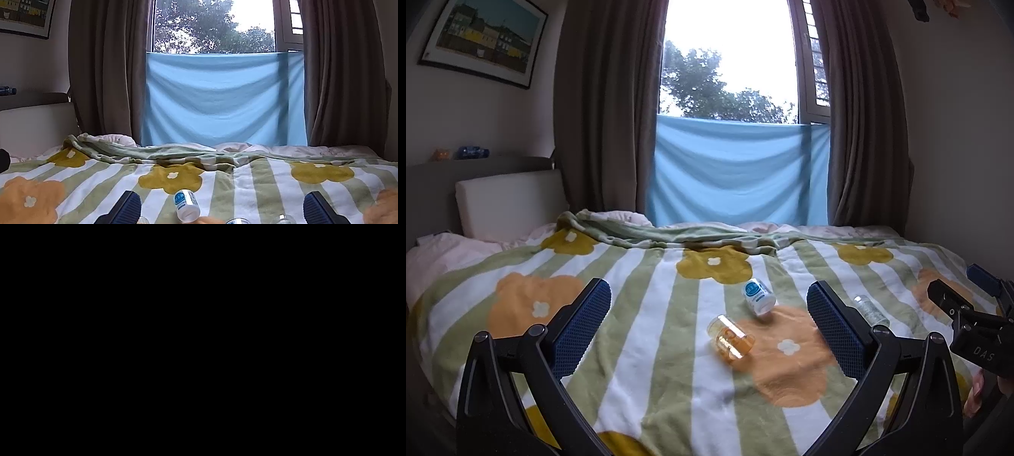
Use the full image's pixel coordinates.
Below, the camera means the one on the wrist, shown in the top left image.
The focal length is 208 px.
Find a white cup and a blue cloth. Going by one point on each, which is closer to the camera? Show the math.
White cup: pixel (186, 206), depth ≈ 49.5 cm
Blue cloth: pixel (223, 98), depth ≈ 129.9 cm
Depths: 49.5 < 129.9
Closer: white cup
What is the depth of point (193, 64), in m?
1.264
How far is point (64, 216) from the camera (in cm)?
43.9
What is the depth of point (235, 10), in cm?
123.5
